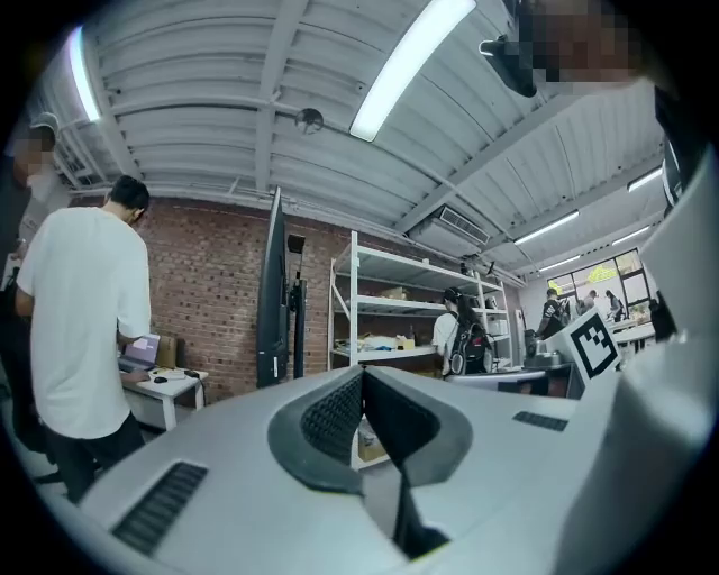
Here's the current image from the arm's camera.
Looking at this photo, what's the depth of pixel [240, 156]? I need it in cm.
135.1cm or so.
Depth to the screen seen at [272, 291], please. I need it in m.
Roughly 0.537m from the viewpoint.
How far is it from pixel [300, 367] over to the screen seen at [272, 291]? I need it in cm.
Looks like 59.1cm.
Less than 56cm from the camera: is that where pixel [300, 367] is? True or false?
false
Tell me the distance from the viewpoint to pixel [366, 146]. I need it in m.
About 1.411m.
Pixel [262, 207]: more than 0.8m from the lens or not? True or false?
true
